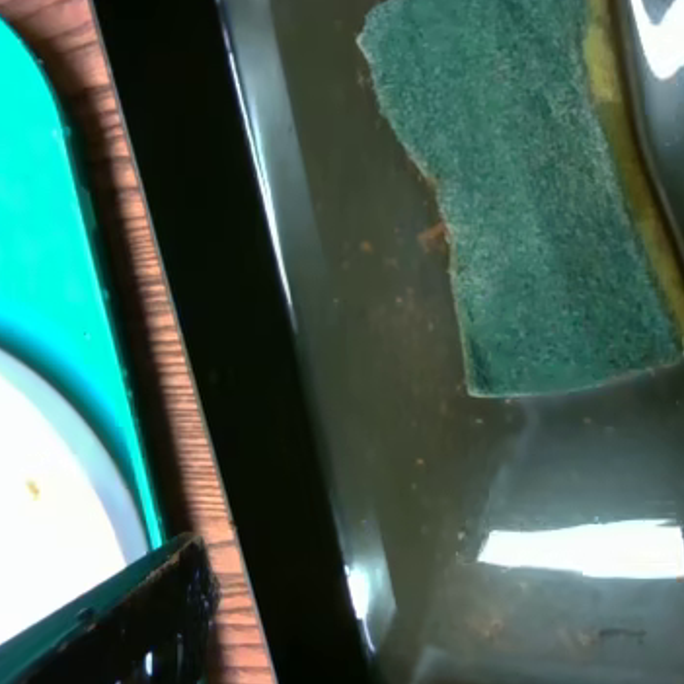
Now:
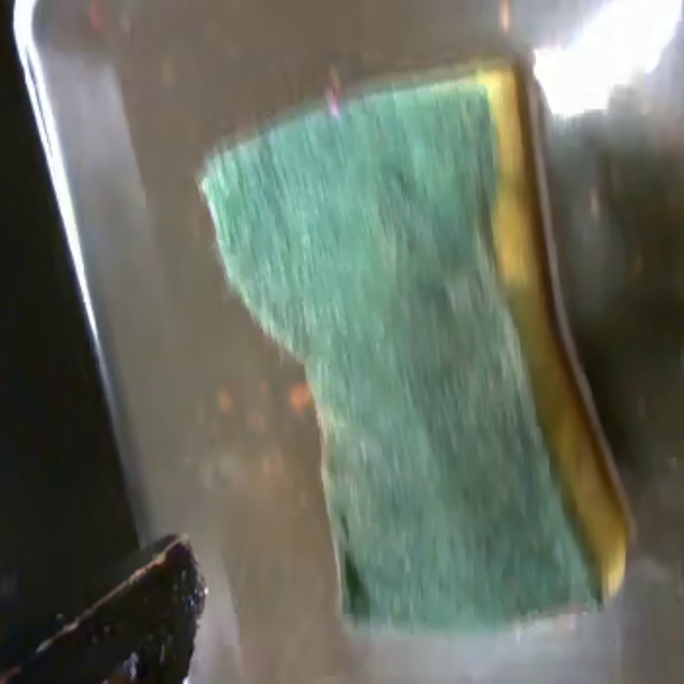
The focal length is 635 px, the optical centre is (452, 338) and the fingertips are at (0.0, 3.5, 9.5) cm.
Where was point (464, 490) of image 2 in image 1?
[567, 263]
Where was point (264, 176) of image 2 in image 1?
[407, 21]
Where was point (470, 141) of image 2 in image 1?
out of view
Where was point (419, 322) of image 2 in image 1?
[529, 125]
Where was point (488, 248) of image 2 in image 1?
[580, 62]
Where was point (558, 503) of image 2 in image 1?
[643, 273]
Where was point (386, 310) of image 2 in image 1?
[503, 116]
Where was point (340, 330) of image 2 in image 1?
[465, 143]
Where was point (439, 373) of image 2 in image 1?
[544, 169]
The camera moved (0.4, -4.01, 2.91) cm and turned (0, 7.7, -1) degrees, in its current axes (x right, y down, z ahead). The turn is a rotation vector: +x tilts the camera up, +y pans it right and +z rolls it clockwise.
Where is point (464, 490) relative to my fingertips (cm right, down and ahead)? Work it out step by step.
In image 1: (567, 263)
Lens distortion: small
With the camera's turn undone = (567, 263) rotated by (0, -7.7, 1) degrees = (482, 265)
Disparity in y = 265 − 490 = -225 px
Pixels from centre = 265 − 338 = -73 px
Depth = (focal length × move down − pixels from centre × move ahead) / disparity = (635 × (-4.01) − (-73) × 2.91) / (-225) = (-2546.35 − (-212.43)) / (-225) = -2333.92 / (-225) = 10.4 cm
Right of the camera = (x − centre x) × depth / focal length = (464 − 452) × 10.4 / 635 = 0.2 cm
Down from the camera = (y − centre y) × depth / focal length = (490 − 338) × 10.4 / 635 = 2.5 cm
From the fingertips = (right, down, depth) − fingertips = (0.2, 2.5, 10.4) − (0.0, 3.5, 9.5) = (0.2, -1.0, 0.9) cm
Would the fingertips close on that exact spot? maybe
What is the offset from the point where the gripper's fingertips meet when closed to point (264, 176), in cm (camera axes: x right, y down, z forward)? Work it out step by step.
In image 1: (407, 21)
Lens distortion: small
With the camera's turn undone = (407, 21) rotated by (0, -7.7, 1) degrees = (326, 14)
Disparity in y = 14 − 176 = -162 px
Pixels from centre = 14 − 338 = -324 px
Depth = (focal length × move down − pixels from centre × move ahead) / disparity = (635 × (-4.01) − (-324) × 2.91) / (-162) = (-2546.35 − (-942.84)) / (-162) = -1603.51 / (-162) = 9.9 cm
Right of the camera = (x − centre x) × depth / focal length = (264 − 452) × 9.9 / 635 = -2.9 cm
Down from the camera = (y − centre y) × depth / focal length = (176 − 338) × 9.9 / 635 = -2.5 cm
From the fingertips = (right, down, depth) − fingertips = (-2.9, -2.5, 9.9) − (0.0, 3.5, 9.5) = (-2.9, -6.0, 0.4) cm
Would the fingertips close on that exact spot? no
